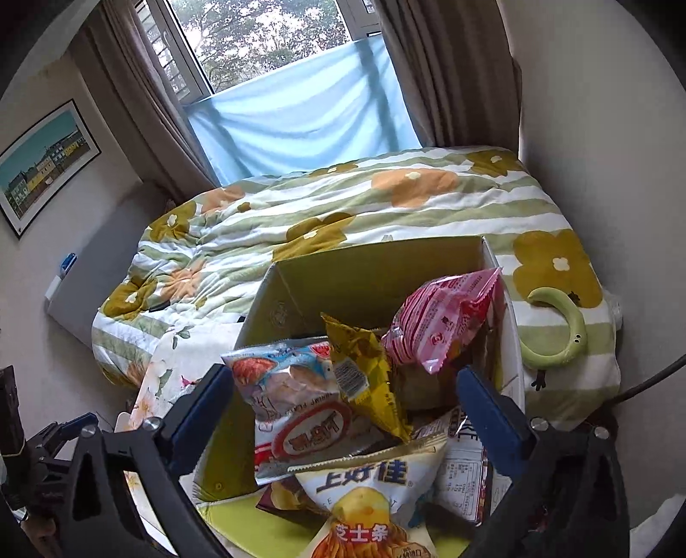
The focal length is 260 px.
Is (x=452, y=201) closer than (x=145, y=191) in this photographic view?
Yes

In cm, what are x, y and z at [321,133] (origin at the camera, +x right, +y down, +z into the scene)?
(-13.5, -95.3, 137.8)

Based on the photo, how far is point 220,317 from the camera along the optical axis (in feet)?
2.75

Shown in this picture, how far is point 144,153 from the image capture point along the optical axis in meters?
1.21

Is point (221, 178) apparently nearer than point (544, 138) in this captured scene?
No

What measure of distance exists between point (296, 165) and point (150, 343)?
4.382 feet

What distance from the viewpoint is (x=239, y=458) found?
21.5 centimetres

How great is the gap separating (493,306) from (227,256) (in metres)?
1.05

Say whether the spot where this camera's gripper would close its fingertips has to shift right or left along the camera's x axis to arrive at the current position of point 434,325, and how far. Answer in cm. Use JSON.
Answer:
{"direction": "right", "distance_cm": 7.4}

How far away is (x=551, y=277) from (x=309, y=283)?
1.952 ft

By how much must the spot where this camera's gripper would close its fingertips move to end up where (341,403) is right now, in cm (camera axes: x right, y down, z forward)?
(-0.3, 4.6, 5.4)

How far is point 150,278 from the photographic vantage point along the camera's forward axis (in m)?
1.05

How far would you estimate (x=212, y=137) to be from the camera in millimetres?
1381

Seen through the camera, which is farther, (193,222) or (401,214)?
(193,222)

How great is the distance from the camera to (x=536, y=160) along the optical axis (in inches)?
35.11

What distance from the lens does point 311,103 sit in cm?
123.2

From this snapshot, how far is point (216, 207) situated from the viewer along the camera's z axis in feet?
4.20

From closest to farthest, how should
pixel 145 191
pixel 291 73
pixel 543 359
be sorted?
pixel 543 359 < pixel 291 73 < pixel 145 191

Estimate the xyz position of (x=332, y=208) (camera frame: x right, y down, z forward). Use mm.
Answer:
(-42, -308, 943)

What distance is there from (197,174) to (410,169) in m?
1.32

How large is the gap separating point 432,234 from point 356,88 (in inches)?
41.40

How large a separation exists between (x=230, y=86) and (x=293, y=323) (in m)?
1.64

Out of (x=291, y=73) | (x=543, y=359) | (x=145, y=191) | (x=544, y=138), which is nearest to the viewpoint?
(x=543, y=359)

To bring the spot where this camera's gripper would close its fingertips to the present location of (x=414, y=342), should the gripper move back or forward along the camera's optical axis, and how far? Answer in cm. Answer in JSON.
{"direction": "forward", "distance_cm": 8.5}

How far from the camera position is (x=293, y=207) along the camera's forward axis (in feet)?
3.45

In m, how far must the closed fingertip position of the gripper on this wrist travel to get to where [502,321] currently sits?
0.16

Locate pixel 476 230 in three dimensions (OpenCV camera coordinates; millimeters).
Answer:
(394, -184, 698)
